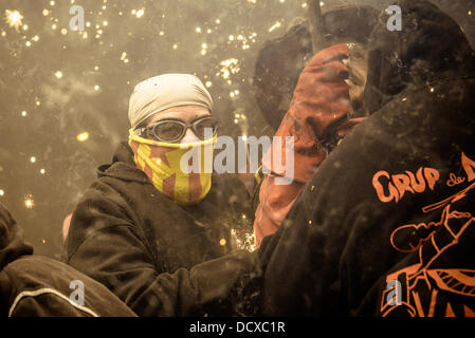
Prompt: Estimate the real-world distance between the white head bandana seen at 166,95 and the protective goggles seen at 179,129.
Response: 0.105m

Prompt: Where along the depth axis is the yellow and red striped face covering seen at 172,166, counting from the camera?
Response: 0.889m

Prompt: What does the protective goggles seen at 179,129 measure lengthwise?
Response: 0.187m

